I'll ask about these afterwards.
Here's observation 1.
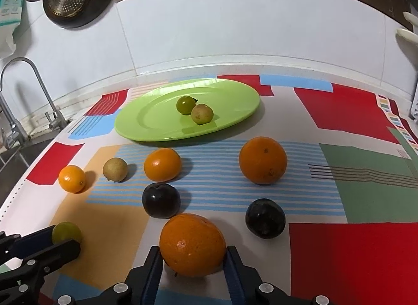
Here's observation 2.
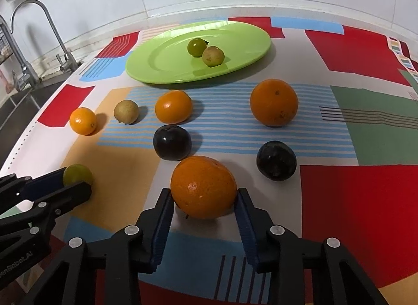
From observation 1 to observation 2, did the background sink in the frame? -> No
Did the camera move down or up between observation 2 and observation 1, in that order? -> Up
